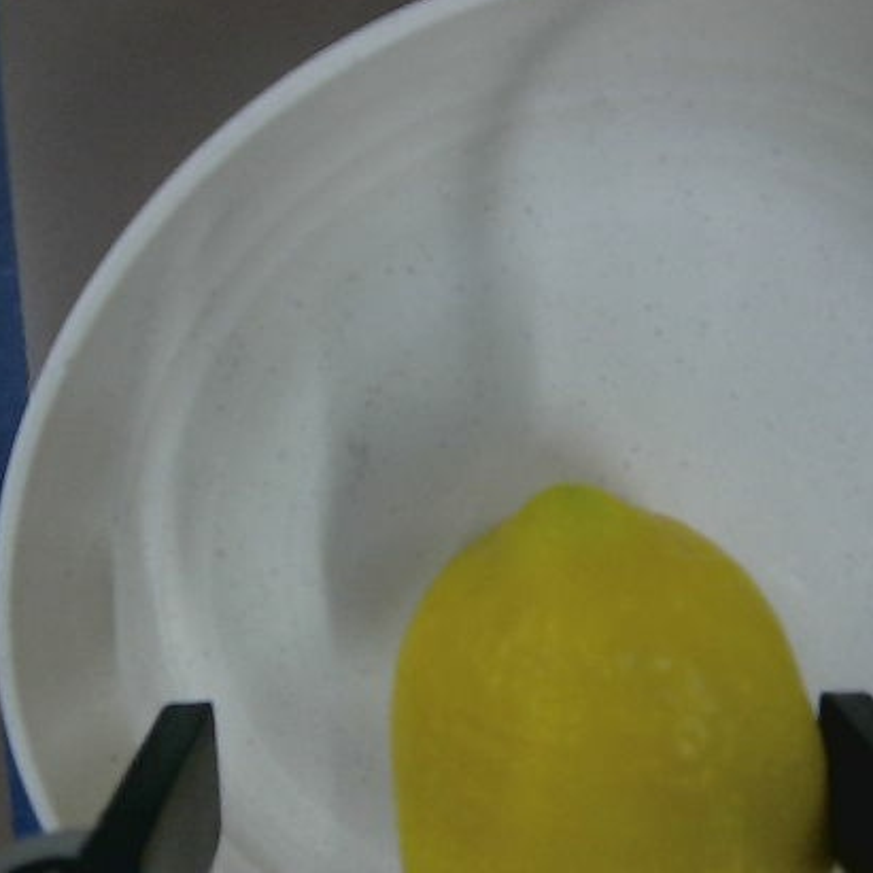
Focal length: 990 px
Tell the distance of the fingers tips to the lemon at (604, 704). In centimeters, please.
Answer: 4.0 centimeters
